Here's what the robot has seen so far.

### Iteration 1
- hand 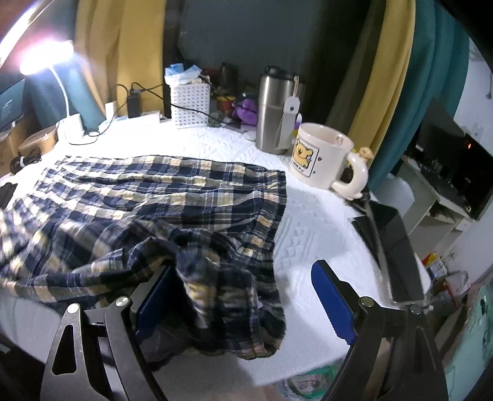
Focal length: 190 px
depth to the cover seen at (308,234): 8.7 inches
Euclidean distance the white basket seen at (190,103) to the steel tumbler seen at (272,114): 8.6 inches
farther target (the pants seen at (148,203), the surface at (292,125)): the surface at (292,125)
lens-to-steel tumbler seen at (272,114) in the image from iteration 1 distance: 12.0 inches
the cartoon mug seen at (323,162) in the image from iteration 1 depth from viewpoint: 10.5 inches

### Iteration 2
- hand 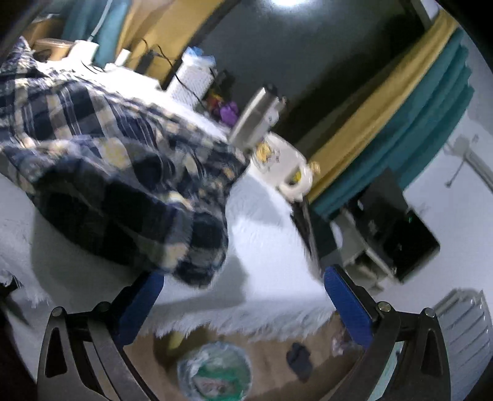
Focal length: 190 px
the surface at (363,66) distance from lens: 21.3 inches
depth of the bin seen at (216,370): 18.4 inches
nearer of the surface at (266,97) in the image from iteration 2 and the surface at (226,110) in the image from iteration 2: the surface at (266,97) in the image from iteration 2
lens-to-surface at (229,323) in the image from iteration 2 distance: 6.7 inches
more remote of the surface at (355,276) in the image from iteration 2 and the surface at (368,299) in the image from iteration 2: the surface at (355,276) in the image from iteration 2
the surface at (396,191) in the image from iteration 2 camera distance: 40.6 inches
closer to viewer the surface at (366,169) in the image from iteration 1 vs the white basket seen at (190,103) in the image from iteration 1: the surface at (366,169) in the image from iteration 1
